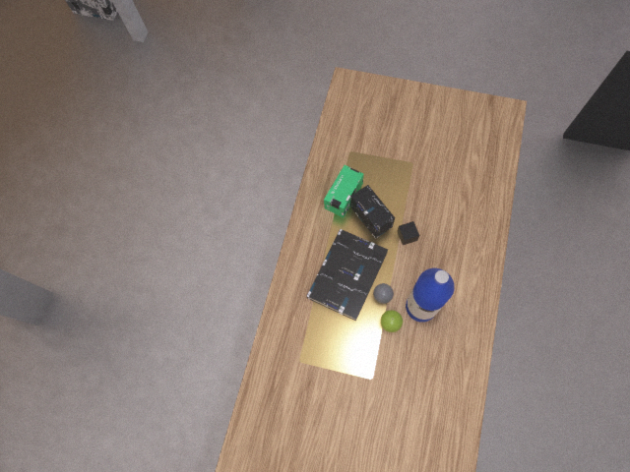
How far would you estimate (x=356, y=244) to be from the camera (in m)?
1.46

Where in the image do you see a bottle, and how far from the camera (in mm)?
[429, 294], 1167 mm

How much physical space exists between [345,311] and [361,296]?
2.48 inches

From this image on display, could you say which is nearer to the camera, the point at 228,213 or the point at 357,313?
the point at 357,313

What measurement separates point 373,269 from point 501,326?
1.15 m

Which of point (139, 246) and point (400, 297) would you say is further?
point (139, 246)

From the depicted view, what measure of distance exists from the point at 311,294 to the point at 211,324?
1099mm

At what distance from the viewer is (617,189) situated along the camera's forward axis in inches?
98.44

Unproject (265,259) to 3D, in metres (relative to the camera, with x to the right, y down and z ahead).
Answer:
(-0.245, 0.114, 2.466)

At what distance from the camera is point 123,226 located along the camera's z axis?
2.57 m

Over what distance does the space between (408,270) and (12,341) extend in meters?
1.99

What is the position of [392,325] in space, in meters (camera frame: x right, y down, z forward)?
(0.208, 0.242, 1.345)

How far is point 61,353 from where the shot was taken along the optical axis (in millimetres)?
2353

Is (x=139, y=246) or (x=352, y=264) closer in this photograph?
(x=352, y=264)

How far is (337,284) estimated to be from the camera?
1.42m

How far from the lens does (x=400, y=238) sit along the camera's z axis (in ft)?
4.86

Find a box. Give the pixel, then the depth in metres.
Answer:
(371, 211), 1.437 metres

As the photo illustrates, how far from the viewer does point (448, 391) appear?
1329 mm

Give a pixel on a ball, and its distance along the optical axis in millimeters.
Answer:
[383, 293], 1374 millimeters

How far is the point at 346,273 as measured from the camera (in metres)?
1.43
